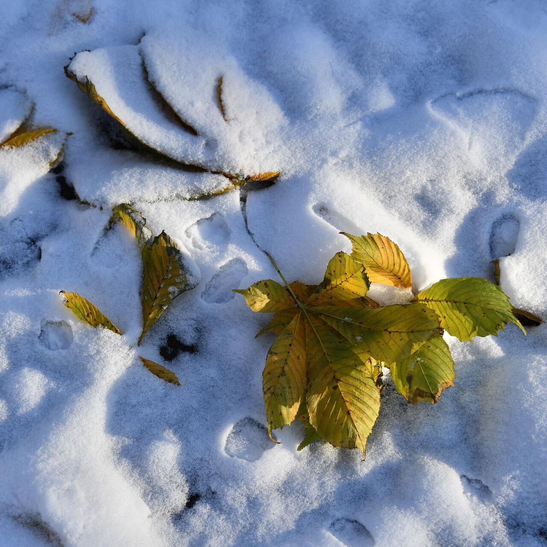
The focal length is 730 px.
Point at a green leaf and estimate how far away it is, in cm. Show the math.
Position in the image: (339, 390)
Edges: (316, 318), (363, 454)
Apparent span = sqrt((363 - 316)^2 + (454 - 318)^2) = 144 px
Real span: about 12.3 cm
Distance = focal length * real span / apparent span = 730 * 12.3 / 144 = 62.4 cm
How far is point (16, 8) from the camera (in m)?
0.797
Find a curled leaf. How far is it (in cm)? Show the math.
Position in the image: (162, 278)
Edges: (140, 344), (168, 236)
Apparent span = sqrt((168 - 140)^2 + (344 - 236)^2) = 112 px
Real span: about 10.5 cm
Distance = focal length * real span / apparent span = 730 * 10.5 / 112 = 68.4 cm
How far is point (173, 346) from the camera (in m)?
0.689
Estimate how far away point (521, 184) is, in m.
0.737
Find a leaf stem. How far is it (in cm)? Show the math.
Position in the image: (283, 280)
Edges: (265, 250), (302, 308)
Apparent span = sqrt((302 - 265)^2 + (308 - 250)^2) = 69 px
Real span: about 6.2 cm
Distance = focal length * real span / apparent span = 730 * 6.2 / 69 = 65.6 cm
